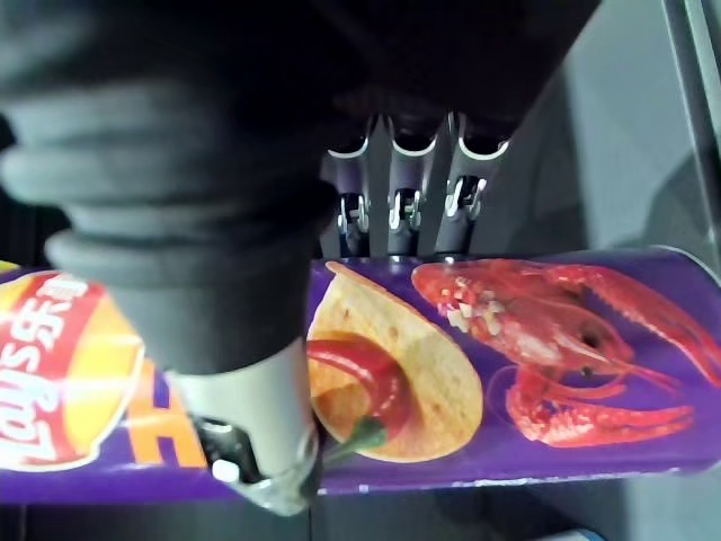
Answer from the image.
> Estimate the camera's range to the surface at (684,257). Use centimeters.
10.5 centimeters
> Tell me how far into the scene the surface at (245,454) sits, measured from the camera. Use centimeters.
6.9 centimeters
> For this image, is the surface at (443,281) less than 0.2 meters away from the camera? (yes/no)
yes
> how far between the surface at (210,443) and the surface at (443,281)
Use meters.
0.074 meters
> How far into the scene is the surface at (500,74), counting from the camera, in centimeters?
6.0 centimeters
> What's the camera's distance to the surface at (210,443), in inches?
2.7 inches
